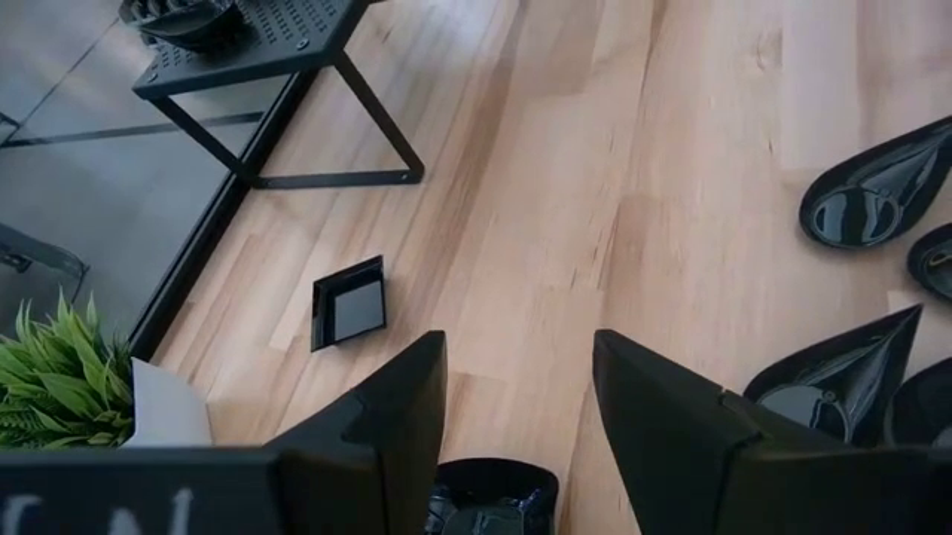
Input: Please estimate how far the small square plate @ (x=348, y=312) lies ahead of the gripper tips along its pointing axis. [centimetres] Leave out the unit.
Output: 23.3
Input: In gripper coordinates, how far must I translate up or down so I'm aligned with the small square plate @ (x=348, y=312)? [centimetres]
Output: 9.7 down
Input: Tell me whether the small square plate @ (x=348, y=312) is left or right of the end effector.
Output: left
